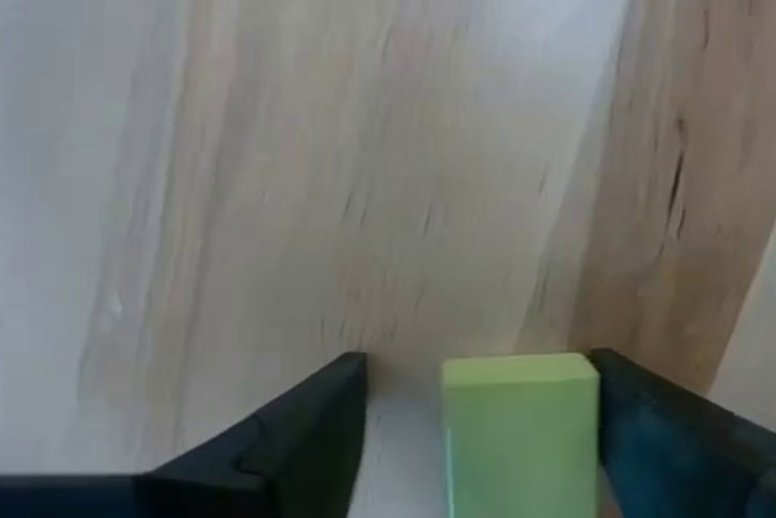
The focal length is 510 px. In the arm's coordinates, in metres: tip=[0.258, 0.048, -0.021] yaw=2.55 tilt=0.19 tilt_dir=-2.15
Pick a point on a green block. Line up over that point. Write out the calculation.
Green block: at (518, 399)
Spot straight below the gripper: (483, 377)
Gap right in the picture ≈ 0.004 m
Gap up in the picture ≈ 0.005 m, ignoring height (the point only appears below the landing spot because of the viewpoint)
Picture right, in the arm's axes = (cos(yaw), sin(yaw)) = (cos(2.55), sin(2.55)) = (-0.830, 0.558)
Picture up, in the arm's axes = (-sin(yaw), cos(yaw)) = (-0.558, -0.830)
Move = gap right × picture right + gap up × picture up = 0.004 × (-0.830, 0.558) + 0.005 × (-0.558, -0.830) = (-0.006, -0.002) m
Target = tip + move = (0.258, 0.048) + (-0.006, -0.002) = (0.252, 0.046) m
Length of the move = √((-0.006)² + (-0.002)²) = 0.006 m
Lined up before the move (within 0.02 m)? 0.006 < 0.02, so yes
